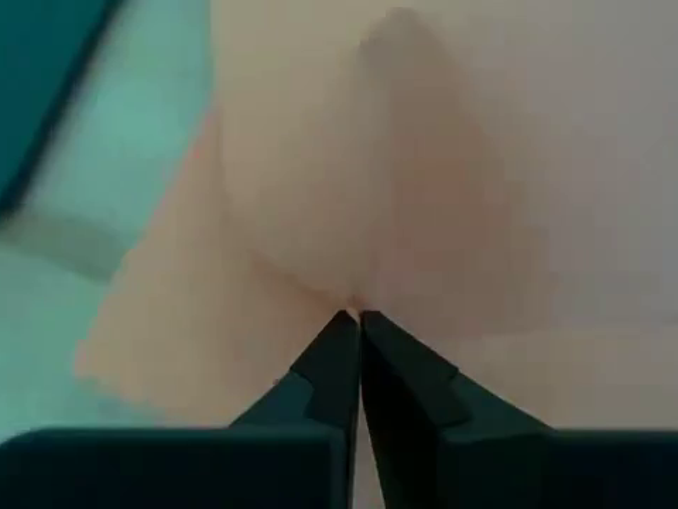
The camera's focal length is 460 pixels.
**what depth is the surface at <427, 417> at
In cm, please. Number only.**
6.1

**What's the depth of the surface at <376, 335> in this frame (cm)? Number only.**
8.9

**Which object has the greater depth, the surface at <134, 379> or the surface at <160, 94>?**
surface at <160, 94>

